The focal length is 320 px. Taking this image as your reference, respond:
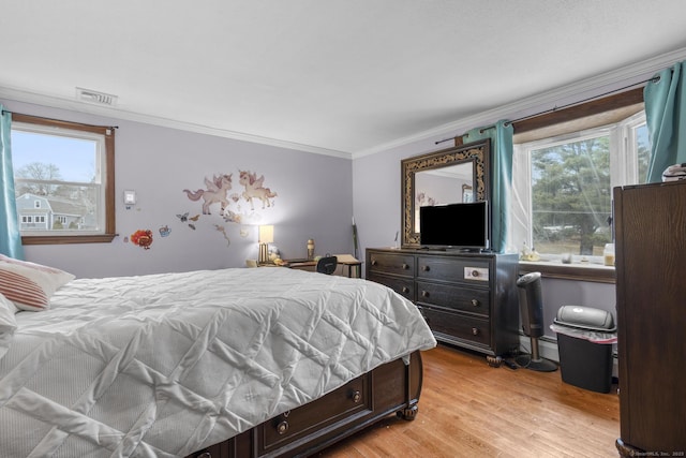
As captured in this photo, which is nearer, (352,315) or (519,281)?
(352,315)

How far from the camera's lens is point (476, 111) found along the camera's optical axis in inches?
134

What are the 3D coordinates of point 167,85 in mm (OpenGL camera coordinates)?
(-1508, 1236, -2768)

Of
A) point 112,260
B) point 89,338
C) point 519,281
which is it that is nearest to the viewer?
point 89,338

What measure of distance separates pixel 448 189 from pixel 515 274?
1.19 metres

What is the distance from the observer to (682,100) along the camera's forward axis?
218cm

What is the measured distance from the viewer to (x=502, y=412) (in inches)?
81.2

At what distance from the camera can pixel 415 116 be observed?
11.7 feet

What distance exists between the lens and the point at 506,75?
2.63 metres

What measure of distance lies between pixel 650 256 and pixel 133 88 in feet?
12.5

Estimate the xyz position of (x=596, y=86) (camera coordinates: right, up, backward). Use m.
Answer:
(2.12, 1.19, -2.69)

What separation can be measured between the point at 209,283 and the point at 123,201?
2.13m

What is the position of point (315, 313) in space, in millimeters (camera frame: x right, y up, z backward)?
(-131, -405, -1537)

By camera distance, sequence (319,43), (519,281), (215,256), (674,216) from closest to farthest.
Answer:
(674,216) → (319,43) → (519,281) → (215,256)

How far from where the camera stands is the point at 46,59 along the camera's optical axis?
235 centimetres

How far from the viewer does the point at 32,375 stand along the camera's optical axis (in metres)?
0.92

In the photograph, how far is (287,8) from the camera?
6.00 ft

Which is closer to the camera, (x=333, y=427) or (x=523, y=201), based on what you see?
(x=333, y=427)

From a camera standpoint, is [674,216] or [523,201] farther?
[523,201]

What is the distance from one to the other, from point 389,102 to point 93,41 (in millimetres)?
2356

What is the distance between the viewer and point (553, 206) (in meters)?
3.18

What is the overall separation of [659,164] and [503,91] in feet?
4.26

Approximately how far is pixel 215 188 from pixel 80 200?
131cm
